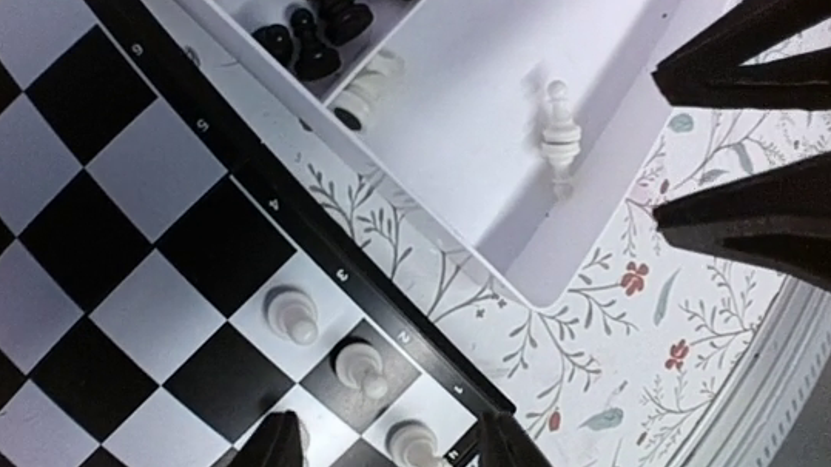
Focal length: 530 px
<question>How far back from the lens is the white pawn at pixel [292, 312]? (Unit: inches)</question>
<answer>About 6.3 inches from the camera.</answer>
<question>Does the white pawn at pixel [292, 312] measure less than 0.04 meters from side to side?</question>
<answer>yep</answer>
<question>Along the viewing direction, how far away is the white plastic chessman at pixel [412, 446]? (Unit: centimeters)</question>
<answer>Somewhere near 16.4 centimeters.</answer>
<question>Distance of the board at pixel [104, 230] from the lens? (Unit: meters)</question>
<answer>That's 0.141 meters.</answer>
